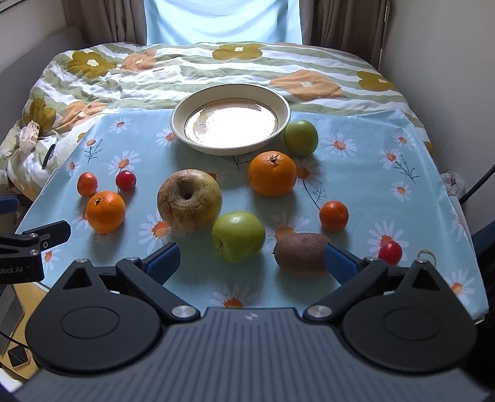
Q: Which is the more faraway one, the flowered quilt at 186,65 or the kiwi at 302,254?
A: the flowered quilt
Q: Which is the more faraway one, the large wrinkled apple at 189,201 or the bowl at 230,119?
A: the bowl
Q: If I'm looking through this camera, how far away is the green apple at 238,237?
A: approx. 8.6 inches
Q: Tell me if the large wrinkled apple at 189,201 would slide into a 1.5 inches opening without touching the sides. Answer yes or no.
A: no
